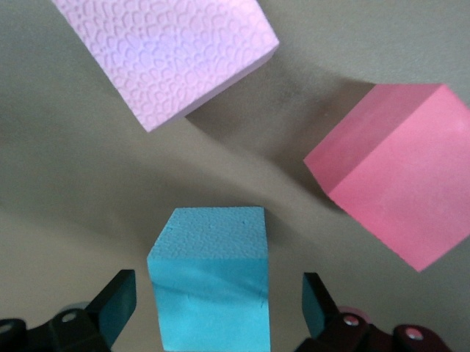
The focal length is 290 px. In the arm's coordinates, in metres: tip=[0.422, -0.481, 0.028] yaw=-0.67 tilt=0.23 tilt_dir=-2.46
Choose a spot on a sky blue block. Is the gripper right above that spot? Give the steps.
Sky blue block: at (209, 274)
Spot straight below the gripper: (219, 286)
Gap right in the image ≈ -0.001 m
Gap up in the image ≈ 0.026 m
Image right, in the arm's axes = (cos(yaw), sin(yaw)) = (cos(-0.67), sin(-0.67)) = (0.784, -0.621)
Image up, in the arm's axes = (-sin(yaw), cos(yaw)) = (0.621, 0.784)
Move = gap right × image right + gap up × image up = -0.001 × (0.784, -0.621) + 0.026 × (0.621, 0.784) = (0.015, 0.021) m
Target = tip + move = (0.422, -0.481) + (0.015, 0.021) = (0.437, -0.460) m
Length of the move = √(0.015² + 0.021²) = 0.026 m
Lined up (within 0.02 m)? 0.026 ≥ 0.02, so no
